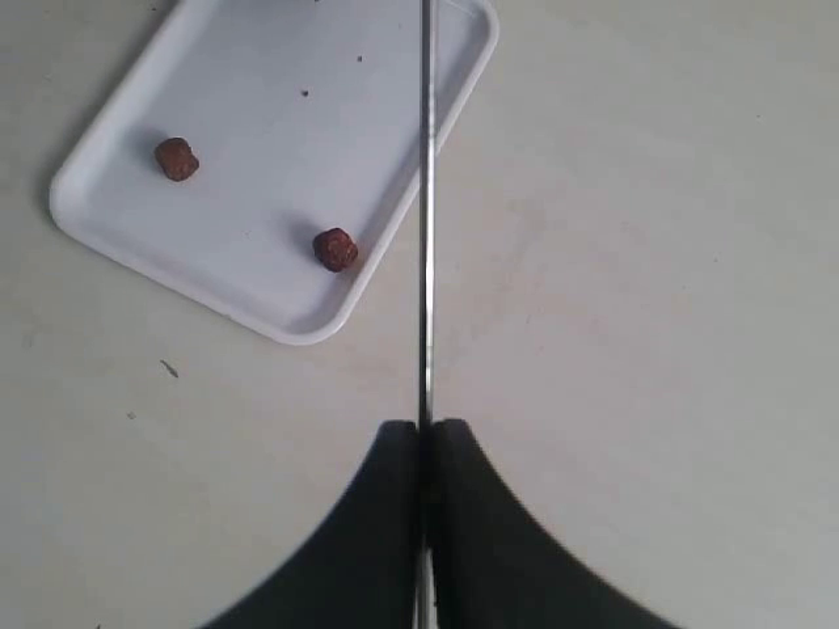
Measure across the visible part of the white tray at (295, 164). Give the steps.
Actual size ≈ 19.4 cm
Edges: (138, 63), (409, 204)
Size in the image = sqrt((409 - 138)^2 + (204 - 63)^2) = 305 px
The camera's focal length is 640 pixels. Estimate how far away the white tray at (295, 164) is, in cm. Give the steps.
Distance = focal length * actual size / size in the image = 640 * 19.4 / 305 = 40.7 cm
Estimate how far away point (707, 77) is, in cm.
43.4
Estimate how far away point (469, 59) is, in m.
0.427
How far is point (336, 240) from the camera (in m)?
0.368
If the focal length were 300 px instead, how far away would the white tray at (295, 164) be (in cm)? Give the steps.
Distance = focal length * actual size / size in the image = 300 * 19.4 / 305 = 19.1 cm
